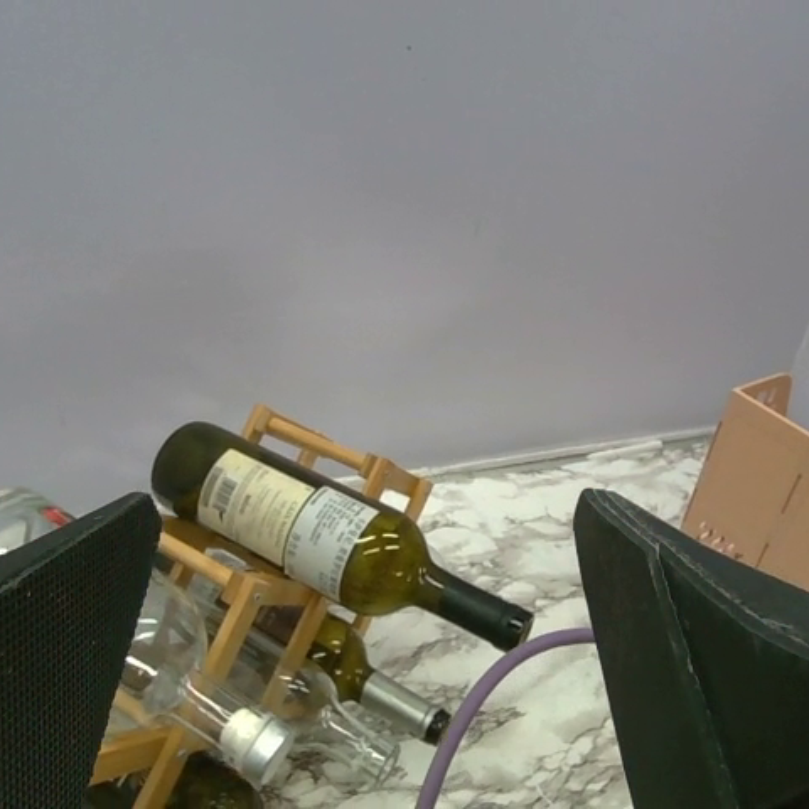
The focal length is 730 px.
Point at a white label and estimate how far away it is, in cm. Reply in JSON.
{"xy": [332, 521], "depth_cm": 47.8}
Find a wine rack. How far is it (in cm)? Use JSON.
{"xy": [149, 750], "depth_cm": 42.5}
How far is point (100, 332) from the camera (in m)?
0.726
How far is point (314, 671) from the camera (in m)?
0.502
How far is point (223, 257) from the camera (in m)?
0.719
